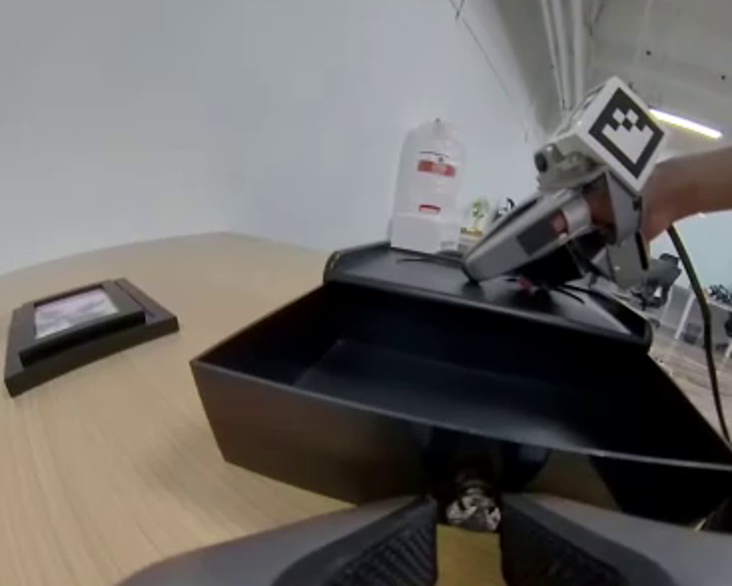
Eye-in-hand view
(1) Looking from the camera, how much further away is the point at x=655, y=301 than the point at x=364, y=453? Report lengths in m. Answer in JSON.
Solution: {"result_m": 2.93}
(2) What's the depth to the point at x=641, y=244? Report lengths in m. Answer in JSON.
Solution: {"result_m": 0.18}
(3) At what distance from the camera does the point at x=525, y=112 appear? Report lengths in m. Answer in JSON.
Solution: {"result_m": 2.83}
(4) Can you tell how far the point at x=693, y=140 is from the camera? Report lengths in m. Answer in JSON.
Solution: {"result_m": 2.58}
